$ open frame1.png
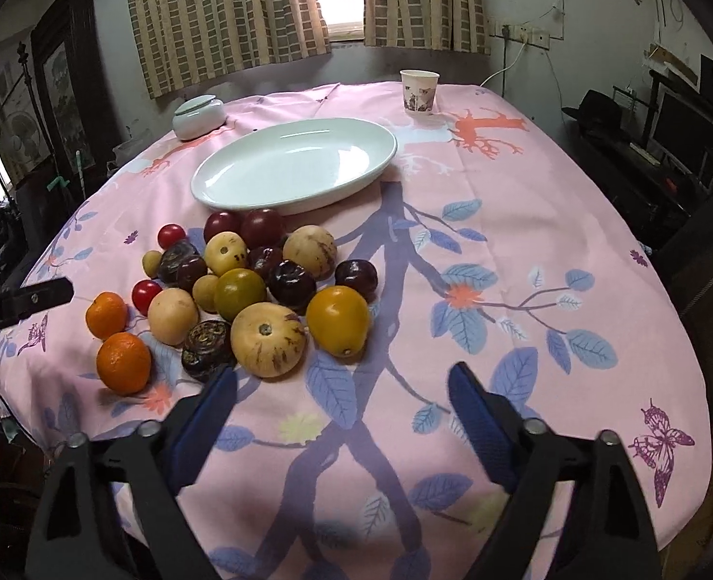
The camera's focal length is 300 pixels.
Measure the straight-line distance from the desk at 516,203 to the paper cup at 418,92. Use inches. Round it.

Straight line: 13 inches.

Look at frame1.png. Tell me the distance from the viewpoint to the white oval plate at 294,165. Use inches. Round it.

The white oval plate at 294,165 sits about 14 inches away.

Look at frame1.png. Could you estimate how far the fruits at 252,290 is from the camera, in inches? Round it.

About 7 inches.

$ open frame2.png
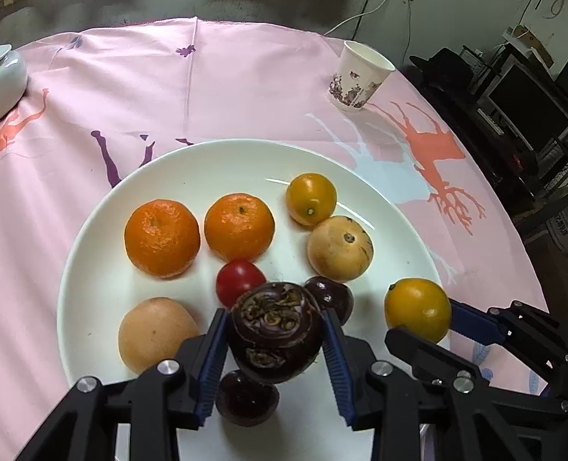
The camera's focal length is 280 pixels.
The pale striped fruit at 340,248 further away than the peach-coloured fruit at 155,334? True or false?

True.

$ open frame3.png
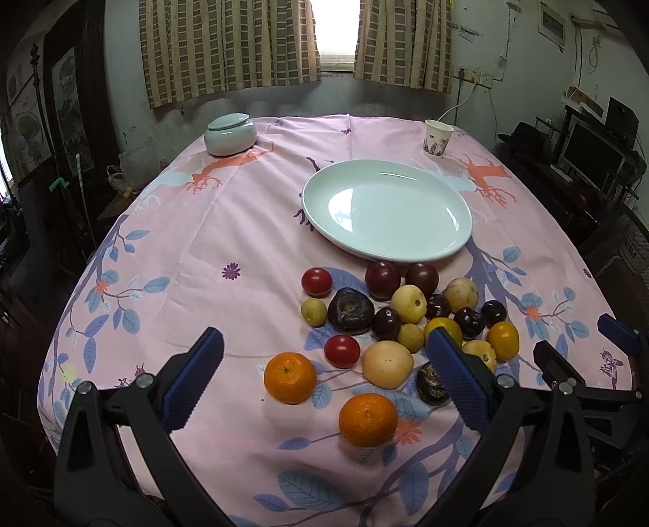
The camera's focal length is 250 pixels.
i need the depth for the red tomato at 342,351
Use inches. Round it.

The depth is 8 inches.

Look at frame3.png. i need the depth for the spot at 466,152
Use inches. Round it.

Maybe 22 inches.

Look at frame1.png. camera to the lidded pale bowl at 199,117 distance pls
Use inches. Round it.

About 21 inches.

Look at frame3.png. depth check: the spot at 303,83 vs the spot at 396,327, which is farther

It's the spot at 303,83.

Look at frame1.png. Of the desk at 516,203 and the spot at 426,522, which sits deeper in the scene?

The desk at 516,203 is further away.

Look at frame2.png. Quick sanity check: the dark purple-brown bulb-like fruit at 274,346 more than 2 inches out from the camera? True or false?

True.

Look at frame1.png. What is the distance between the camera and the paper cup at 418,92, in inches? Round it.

About 17 inches.

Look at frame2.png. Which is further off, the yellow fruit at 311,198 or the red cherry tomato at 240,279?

Probably the yellow fruit.

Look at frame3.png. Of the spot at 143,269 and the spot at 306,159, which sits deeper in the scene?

It's the spot at 306,159.

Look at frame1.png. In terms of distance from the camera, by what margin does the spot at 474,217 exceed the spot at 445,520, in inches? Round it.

Roughly 6 inches.

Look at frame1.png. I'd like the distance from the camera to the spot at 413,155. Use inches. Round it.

It's 14 inches away.

